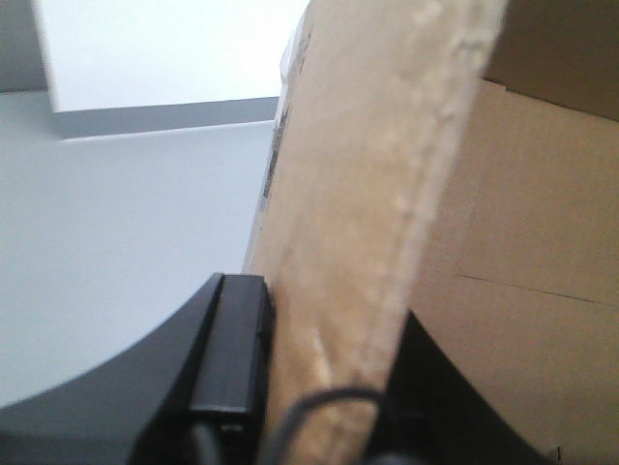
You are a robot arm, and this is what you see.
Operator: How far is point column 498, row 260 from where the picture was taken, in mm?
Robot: Around 333 millimetres.
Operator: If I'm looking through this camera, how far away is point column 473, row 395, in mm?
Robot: Around 72 millimetres.
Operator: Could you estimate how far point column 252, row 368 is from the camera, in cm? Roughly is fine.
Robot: It's roughly 8 centimetres from the lens.
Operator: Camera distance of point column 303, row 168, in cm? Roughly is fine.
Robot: That's 12 centimetres.
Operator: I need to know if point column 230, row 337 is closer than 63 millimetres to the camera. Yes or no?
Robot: No.
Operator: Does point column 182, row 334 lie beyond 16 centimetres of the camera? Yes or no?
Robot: No.
